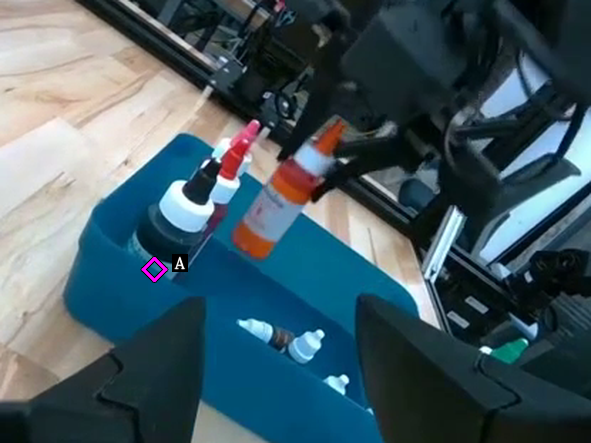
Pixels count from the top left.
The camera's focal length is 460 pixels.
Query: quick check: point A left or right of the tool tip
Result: Left, judging by the image.
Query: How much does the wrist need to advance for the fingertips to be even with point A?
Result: Estimated 12.2 centimetres.
